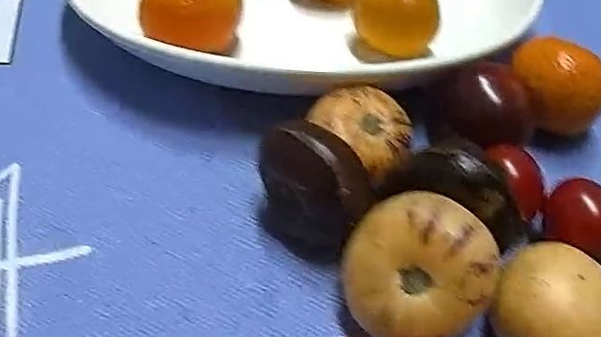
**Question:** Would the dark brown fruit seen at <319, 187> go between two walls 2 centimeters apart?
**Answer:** no

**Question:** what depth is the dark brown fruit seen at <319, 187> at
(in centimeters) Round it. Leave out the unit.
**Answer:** 17

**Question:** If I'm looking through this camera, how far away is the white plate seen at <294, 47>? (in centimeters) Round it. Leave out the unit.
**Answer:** 25

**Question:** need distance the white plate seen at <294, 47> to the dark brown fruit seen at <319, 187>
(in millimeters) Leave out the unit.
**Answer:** 108

